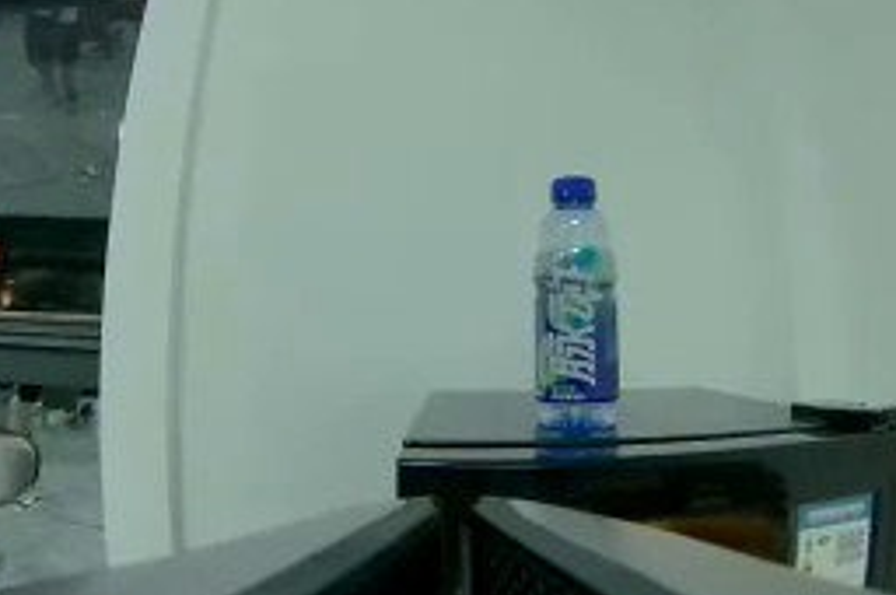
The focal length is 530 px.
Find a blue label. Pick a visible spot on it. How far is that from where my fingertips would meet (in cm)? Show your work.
Where the fingertips would meet: pixel (433, 494), depth: about 10.7 cm
Blue label: pixel (575, 306), depth: about 41.4 cm
Ahead = object depth - fingertip depth = 41.4 - 10.7 = 30.7 cm
Right of the fingertips: about 9.4 cm
Down from the fingertips: about -0.5 cm
Distance = sqrt(ahead^2 + right^2 + down^2) = sqrt(30.7^2 + 9.4^2 + (-0.5)^2) = 32.1 cm
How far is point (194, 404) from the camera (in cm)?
64.3
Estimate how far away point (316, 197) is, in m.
0.73
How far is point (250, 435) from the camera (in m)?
0.65
